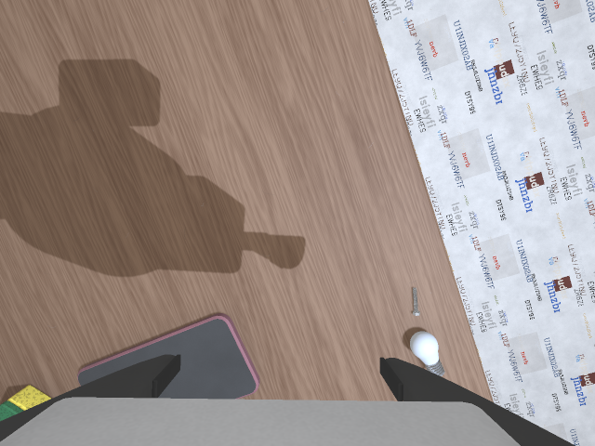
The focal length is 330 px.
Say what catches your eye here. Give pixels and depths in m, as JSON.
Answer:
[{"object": "bulb", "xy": [427, 351], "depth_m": 0.237}, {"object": "bolt", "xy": [416, 306], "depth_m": 0.249}, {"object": "phone", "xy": [202, 360], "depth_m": 0.271}]

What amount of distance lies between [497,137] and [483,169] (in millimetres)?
108

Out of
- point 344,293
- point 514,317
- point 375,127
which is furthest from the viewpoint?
point 514,317

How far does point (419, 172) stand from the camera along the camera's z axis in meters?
0.238

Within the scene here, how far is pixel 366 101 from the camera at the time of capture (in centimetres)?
23.4

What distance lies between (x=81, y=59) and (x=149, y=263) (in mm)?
166

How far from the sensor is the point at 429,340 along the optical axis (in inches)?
9.42

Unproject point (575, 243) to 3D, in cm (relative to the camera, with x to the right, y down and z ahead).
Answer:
(93.5, 7.0, 109.2)

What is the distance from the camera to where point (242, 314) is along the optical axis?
0.269 meters

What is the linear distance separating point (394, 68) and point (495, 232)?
2.140 feet

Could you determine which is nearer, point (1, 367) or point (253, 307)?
point (253, 307)

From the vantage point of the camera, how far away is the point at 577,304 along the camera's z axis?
1.122m

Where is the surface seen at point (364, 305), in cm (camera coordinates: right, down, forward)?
(5.3, 6.5, 25.7)

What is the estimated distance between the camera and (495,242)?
111.8cm

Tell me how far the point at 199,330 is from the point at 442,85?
1106 millimetres

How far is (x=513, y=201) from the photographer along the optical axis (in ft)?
3.582

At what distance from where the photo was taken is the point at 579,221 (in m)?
1.080

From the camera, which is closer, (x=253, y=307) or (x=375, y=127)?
(x=375, y=127)
